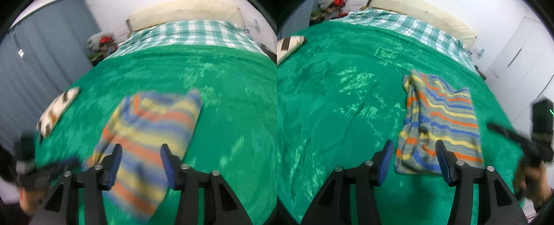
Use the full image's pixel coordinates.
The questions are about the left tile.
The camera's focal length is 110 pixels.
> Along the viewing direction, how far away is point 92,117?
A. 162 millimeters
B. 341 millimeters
B
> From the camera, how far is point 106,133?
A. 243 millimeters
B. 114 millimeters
A
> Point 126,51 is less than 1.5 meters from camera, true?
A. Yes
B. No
A
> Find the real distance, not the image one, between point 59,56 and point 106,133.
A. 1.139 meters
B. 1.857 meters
B
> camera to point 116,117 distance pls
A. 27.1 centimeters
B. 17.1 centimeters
A
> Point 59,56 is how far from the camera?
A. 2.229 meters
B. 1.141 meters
B
